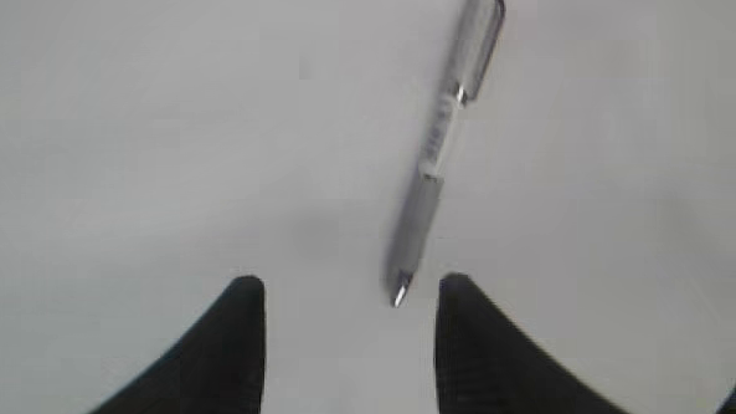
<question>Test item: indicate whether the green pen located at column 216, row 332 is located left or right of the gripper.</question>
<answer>Green pen not visible.</answer>
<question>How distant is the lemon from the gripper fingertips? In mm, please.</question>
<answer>Lemon not visible.</answer>
<question>Is the pen located at column 444, row 129 rightward of where the gripper currently is?</question>
<answer>Yes.</answer>
